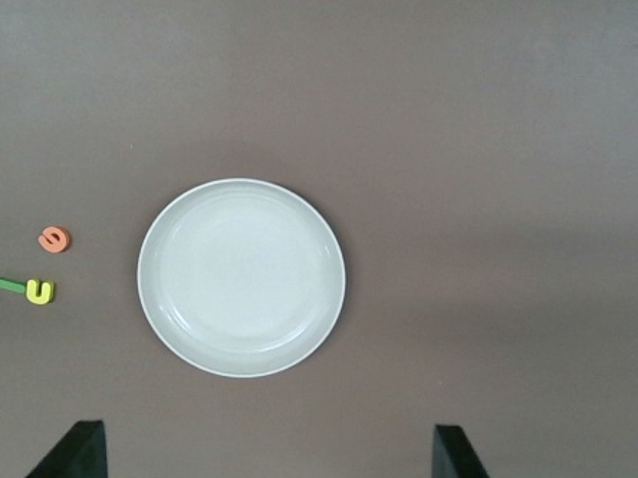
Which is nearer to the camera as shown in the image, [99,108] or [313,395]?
[99,108]

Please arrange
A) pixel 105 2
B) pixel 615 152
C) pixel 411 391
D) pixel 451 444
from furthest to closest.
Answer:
pixel 411 391
pixel 615 152
pixel 105 2
pixel 451 444

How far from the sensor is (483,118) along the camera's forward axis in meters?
0.527

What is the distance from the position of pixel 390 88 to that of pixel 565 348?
1.062 feet

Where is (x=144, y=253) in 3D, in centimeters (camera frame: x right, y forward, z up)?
(-16.6, 52.7, -1.4)

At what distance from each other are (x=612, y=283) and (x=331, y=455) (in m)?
0.345

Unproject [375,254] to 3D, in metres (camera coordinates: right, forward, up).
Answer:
(0.056, 0.555, -0.016)

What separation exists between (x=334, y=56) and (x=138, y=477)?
490 mm

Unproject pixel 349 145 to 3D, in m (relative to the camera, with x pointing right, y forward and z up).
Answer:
(0.029, 0.531, 0.089)

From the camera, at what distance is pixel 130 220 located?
1.783 ft

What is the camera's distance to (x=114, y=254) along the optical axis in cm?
55.1

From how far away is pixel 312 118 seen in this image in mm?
525

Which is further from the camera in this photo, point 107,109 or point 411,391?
point 411,391

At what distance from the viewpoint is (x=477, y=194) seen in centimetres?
54.3

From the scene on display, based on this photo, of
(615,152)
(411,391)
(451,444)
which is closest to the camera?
(451,444)

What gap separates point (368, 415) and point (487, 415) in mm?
127

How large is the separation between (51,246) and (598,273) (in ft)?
1.800

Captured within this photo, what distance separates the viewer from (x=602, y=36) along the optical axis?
0.512 metres

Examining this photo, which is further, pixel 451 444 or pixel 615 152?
pixel 615 152

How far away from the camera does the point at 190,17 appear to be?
0.503 meters

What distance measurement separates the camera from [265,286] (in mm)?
557

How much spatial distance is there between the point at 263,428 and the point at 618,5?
542 millimetres

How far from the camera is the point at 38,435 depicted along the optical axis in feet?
1.953
